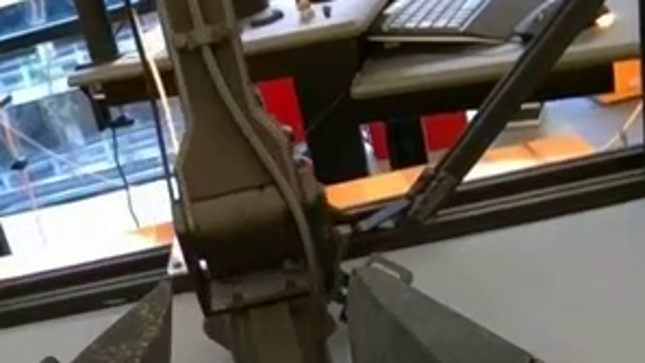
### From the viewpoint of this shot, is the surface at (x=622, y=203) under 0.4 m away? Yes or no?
No.

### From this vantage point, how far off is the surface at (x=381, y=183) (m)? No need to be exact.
Approximately 0.77 m.

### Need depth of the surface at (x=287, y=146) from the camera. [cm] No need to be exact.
Approximately 38 cm.

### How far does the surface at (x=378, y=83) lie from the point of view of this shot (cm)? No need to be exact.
Approximately 93 cm.

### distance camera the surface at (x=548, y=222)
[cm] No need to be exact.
Approximately 64 cm.

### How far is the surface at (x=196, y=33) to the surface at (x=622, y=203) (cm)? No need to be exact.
Approximately 44 cm.

